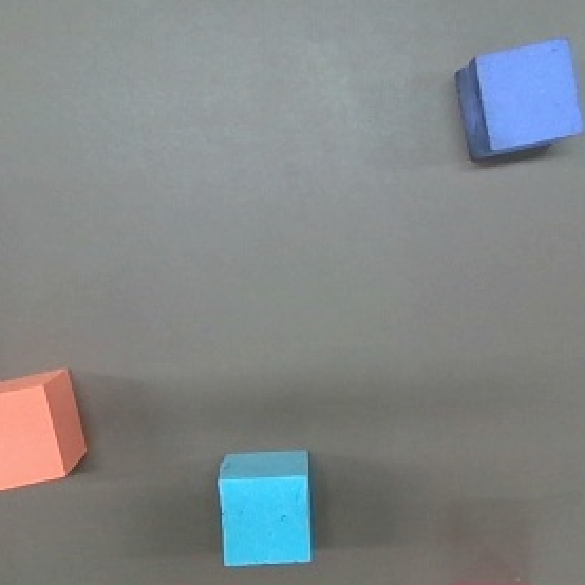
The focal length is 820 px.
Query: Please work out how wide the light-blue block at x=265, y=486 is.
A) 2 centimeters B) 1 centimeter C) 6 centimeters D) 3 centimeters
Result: C)
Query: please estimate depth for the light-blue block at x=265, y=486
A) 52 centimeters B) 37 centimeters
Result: A)
